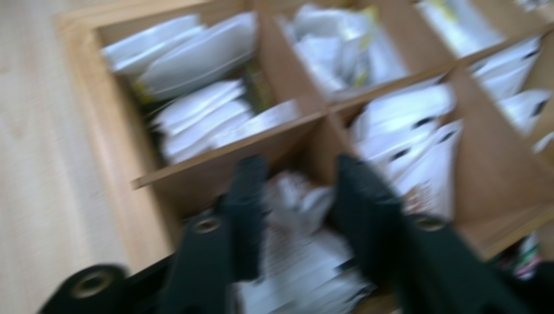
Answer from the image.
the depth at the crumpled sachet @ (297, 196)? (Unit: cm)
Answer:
11.3 cm
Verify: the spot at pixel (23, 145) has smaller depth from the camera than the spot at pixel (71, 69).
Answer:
nope
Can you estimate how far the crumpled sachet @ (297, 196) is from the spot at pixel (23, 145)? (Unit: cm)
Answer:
16.4 cm
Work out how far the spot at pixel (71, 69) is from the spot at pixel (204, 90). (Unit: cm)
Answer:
5.1 cm
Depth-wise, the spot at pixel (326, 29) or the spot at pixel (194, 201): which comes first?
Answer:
the spot at pixel (194, 201)
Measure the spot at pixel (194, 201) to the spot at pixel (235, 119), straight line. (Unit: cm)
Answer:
3.9 cm
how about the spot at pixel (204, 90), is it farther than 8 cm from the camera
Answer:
yep
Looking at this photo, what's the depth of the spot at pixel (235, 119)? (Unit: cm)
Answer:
12.5 cm
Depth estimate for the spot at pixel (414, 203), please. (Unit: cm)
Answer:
12.0 cm
